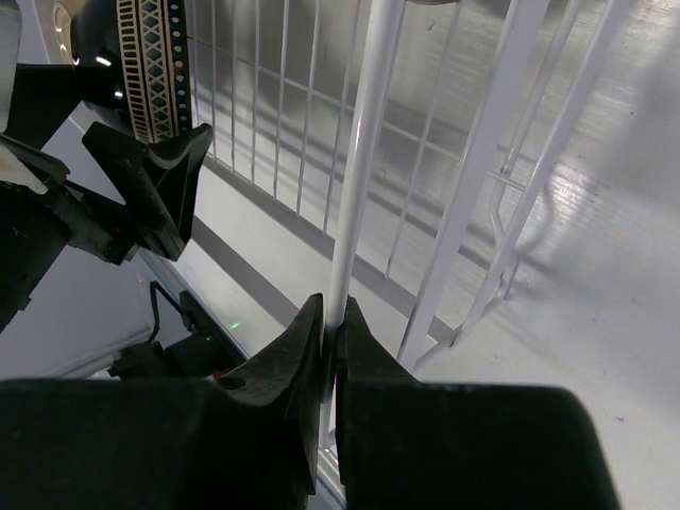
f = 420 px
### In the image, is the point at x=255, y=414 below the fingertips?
Yes.

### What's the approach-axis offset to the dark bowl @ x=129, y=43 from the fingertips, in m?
Only counting the approach direction, the dark bowl @ x=129, y=43 is forward of the fingertip plane by 0.151 m.

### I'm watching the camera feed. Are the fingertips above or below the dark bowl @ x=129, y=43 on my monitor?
The fingertips appear below the dark bowl @ x=129, y=43 in the 2D image.

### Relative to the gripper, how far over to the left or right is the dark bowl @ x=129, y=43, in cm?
Measured sideways from the fingers, the position of the dark bowl @ x=129, y=43 is 11.7 cm to the left.

